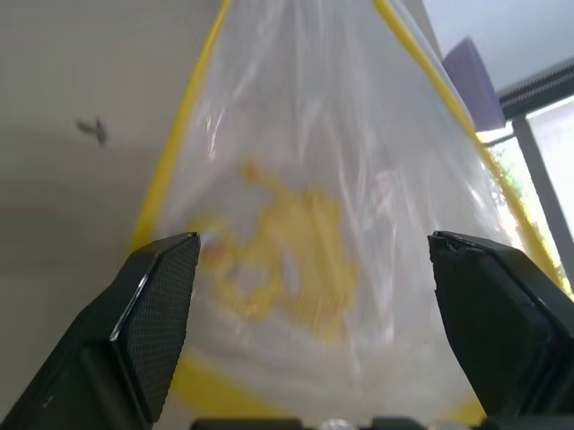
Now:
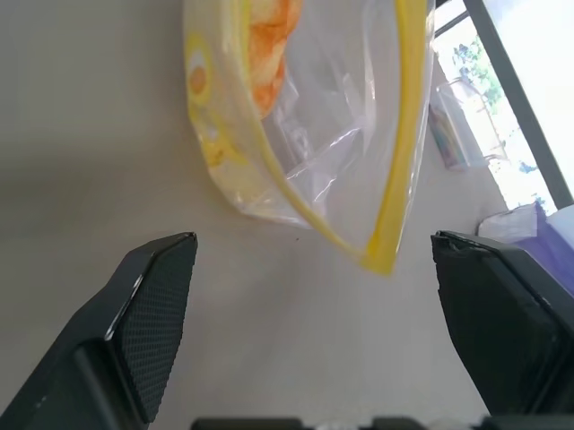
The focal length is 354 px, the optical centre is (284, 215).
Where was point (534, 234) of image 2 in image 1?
out of view
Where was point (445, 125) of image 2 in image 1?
hidden
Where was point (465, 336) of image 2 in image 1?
on the gripper
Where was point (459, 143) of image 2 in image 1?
hidden
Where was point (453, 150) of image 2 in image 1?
hidden
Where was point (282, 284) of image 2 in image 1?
out of view
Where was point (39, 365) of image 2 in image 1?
on the gripper
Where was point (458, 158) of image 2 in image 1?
hidden
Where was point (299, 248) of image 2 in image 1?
out of view
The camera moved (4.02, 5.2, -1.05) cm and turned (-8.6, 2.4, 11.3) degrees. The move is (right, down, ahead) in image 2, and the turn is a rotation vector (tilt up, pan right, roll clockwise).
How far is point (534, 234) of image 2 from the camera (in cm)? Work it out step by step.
In image 1: out of view, so can't triangulate
Estimated depth ≈ 33.3 cm
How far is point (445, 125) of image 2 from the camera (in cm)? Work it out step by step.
In image 1: hidden, so can't triangulate
Estimated depth ≈ 40.9 cm
